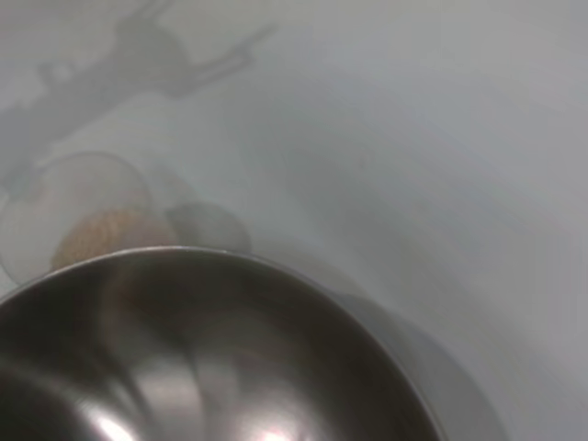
The camera sees the cup located at (64, 207) at a depth of 30.9 cm.
Looking through the camera, the spot at pixel (243, 202) is about 29.8 cm away.
Of the spot at pixel (369, 28) and the spot at pixel (370, 254), the one with the larger depth is the spot at pixel (369, 28).
The rice located at (104, 234) has a depth from the camera of 29.9 cm.
Seen from the camera, the spot at pixel (317, 181) lies at a depth of 29.8 cm.
A string stretched from the rice located at (104, 234) to the cup located at (64, 207) would measure 3.1 cm.
Relative to the camera, the spot at pixel (526, 171) sits at a depth of 28.5 cm.
The distance from the camera to the spot at pixel (494, 231) is 27.6 cm.
